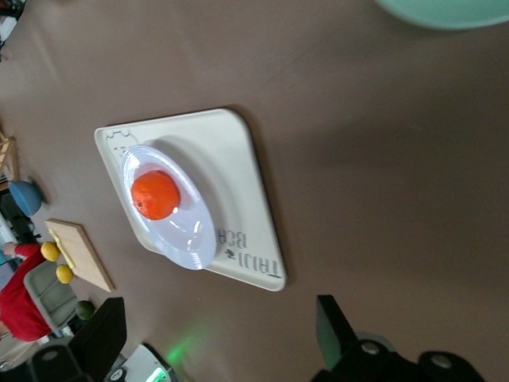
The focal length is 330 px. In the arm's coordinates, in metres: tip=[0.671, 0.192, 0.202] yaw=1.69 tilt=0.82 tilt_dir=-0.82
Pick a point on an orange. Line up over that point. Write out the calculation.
Orange: at (155, 194)
Where the gripper would land: (373, 156)
Error right in the picture ~ -0.280 m
Error up in the picture ~ -0.134 m
Picture right, in the arm's axes = (cos(yaw), sin(yaw)) = (cos(1.69), sin(1.69)) = (-0.119, 0.993)
Picture up, in the arm's axes = (-sin(yaw), cos(yaw)) = (-0.993, -0.119)
Move = error right * picture right + error up * picture up = -0.280 * (-0.119, 0.993) + (-0.134) * (-0.993, -0.119) = (0.166, -0.262) m
Target = tip + move = (0.671, 0.192) + (0.166, -0.262) = (0.837, -0.070) m
Length of the move = sqrt(0.166**2 + (-0.262)**2) = 0.310 m
Lined up to begin with (within 0.02 m)? 0.310 >= 0.02, so no
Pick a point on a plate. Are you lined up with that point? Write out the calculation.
Plate: at (192, 242)
Where the gripper would land: (373, 156)
Error right in the picture ~ -0.255 m
Error up in the picture ~ -0.241 m
Picture right, in the arm's axes = (cos(yaw), sin(yaw)) = (cos(1.69), sin(1.69)) = (-0.119, 0.993)
Picture up, in the arm's axes = (-sin(yaw), cos(yaw)) = (-0.993, -0.119)
Move = error right * picture right + error up * picture up = -0.255 * (-0.119, 0.993) + (-0.241) * (-0.993, -0.119) = (0.270, -0.225) m
Target = tip + move = (0.671, 0.192) + (0.270, -0.225) = (0.941, -0.033) m
Length of the move = sqrt(0.270**2 + (-0.225)**2) = 0.351 m
Lined up (within 0.02 m)? 0.351 >= 0.02, so no
